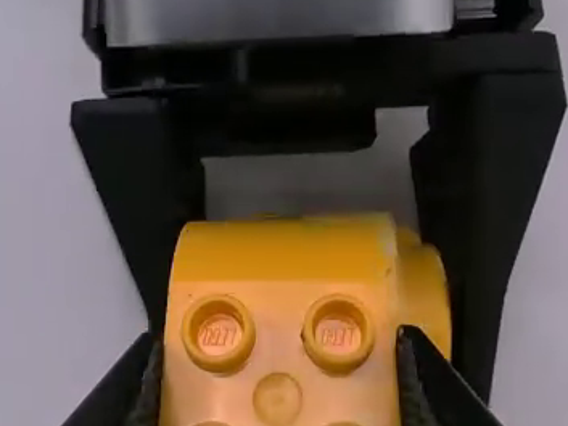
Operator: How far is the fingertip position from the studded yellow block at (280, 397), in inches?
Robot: 0.4in
